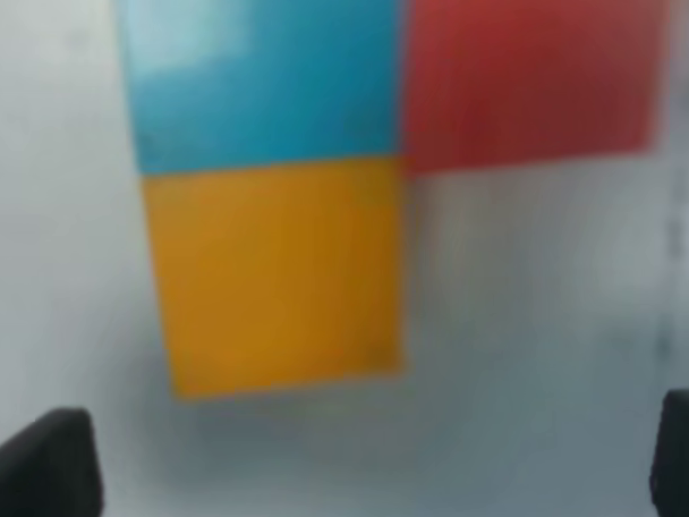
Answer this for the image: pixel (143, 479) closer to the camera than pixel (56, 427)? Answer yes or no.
no
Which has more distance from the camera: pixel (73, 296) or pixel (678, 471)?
pixel (73, 296)
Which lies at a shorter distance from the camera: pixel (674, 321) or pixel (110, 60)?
pixel (110, 60)
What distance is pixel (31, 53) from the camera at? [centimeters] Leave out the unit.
13.6
